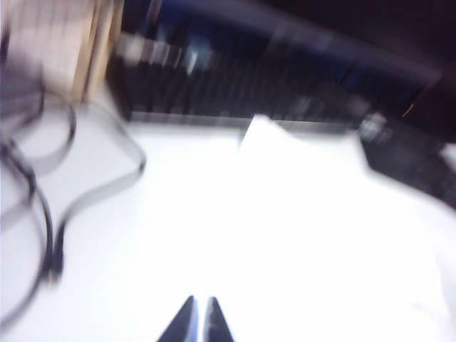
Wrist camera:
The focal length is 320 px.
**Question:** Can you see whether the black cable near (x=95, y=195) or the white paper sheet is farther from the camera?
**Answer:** white paper sheet

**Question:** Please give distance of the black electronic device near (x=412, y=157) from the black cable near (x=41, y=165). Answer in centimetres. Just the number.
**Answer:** 64.9

